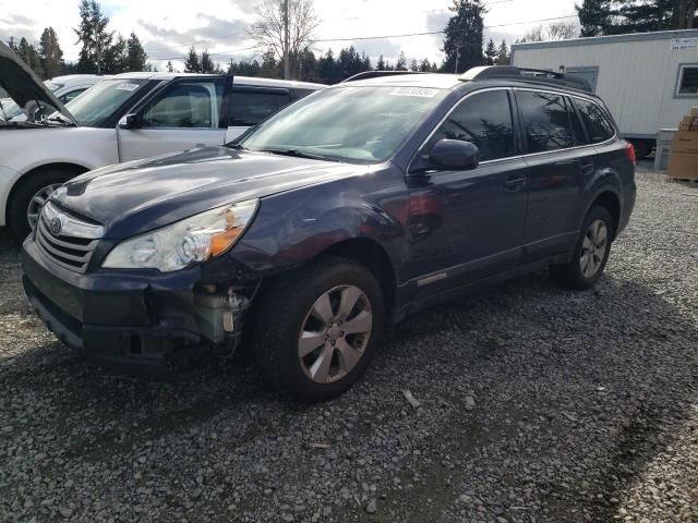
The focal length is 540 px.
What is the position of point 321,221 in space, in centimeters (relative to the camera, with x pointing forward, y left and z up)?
(264, 13, 19)

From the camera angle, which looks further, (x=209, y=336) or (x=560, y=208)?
(x=560, y=208)

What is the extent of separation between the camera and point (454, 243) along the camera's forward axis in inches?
132

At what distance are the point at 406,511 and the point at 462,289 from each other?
1.72 m

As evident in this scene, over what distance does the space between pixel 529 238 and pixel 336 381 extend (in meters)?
1.98

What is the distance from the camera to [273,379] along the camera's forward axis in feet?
8.75

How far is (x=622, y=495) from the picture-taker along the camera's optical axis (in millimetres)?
2326

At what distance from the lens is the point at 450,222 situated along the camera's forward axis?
10.8 feet

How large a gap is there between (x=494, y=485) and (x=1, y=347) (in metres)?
2.97

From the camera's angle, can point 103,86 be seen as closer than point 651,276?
No

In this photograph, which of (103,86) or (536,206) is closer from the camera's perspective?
(536,206)

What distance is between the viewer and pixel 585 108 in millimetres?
4793

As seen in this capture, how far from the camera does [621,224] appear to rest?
518 cm

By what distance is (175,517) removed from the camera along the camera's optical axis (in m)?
2.09

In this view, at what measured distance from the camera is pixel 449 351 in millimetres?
3588

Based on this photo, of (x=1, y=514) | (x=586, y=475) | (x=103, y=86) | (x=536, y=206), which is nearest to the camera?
(x=1, y=514)

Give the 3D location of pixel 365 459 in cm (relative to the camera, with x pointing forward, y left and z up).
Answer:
(248, -8, -90)

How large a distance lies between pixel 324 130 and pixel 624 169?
3093 mm

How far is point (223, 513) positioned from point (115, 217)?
54.4 inches

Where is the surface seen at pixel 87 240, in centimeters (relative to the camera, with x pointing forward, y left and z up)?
(254, 122, 10)

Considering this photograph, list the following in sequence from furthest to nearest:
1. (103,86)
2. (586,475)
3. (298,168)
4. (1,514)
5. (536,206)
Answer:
(103,86) → (536,206) → (298,168) → (586,475) → (1,514)

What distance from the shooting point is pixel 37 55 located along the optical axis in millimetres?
74875

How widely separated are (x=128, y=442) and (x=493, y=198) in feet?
8.41
